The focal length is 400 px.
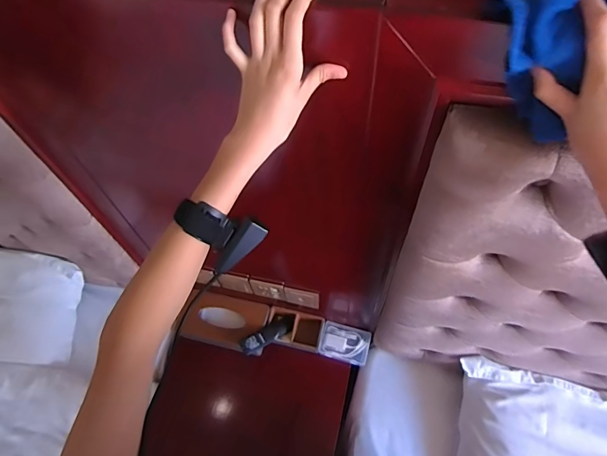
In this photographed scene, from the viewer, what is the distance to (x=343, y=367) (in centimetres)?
109.3

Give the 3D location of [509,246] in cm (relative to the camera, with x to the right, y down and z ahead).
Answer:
(27.5, 2.5, 53.3)

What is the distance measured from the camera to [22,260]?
1119 millimetres

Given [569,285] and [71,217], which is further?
[71,217]

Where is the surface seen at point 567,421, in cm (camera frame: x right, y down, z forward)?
(58.1, 42.4, 87.7)

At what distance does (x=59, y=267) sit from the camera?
43.06 inches

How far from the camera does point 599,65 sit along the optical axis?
324mm

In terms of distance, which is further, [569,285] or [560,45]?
[569,285]

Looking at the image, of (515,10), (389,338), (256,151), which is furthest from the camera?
(389,338)

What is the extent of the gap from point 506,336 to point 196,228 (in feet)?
2.289

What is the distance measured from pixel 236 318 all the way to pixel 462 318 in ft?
1.992

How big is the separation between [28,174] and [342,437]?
3.110 ft

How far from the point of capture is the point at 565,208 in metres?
0.454

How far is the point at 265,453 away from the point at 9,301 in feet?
2.774

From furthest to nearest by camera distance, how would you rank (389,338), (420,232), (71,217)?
(389,338) > (71,217) > (420,232)

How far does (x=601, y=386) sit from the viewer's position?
0.866 metres

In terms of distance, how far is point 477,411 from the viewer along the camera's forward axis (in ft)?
3.038

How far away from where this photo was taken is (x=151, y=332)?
0.381 metres

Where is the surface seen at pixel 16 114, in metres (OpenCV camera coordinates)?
(-0.471, -0.187, 0.646)

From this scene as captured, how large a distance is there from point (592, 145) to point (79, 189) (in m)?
0.865

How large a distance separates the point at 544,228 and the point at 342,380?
75.9cm

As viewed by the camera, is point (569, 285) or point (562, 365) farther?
point (562, 365)

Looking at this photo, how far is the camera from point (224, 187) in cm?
40.7
